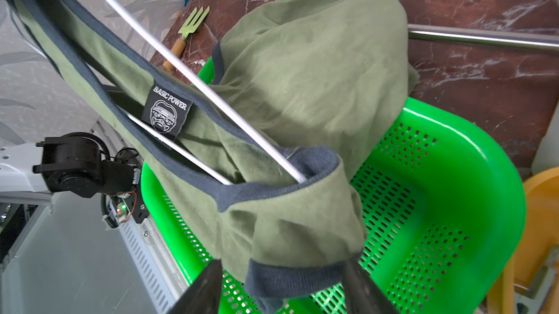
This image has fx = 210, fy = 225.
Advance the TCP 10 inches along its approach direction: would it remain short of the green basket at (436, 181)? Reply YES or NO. NO.
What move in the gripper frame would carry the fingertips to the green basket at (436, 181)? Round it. Right: 15 centimeters, down: 3 centimeters and forward: 11 centimeters.
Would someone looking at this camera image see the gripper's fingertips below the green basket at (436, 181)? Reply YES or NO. YES.
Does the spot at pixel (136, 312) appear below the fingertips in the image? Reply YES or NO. YES.
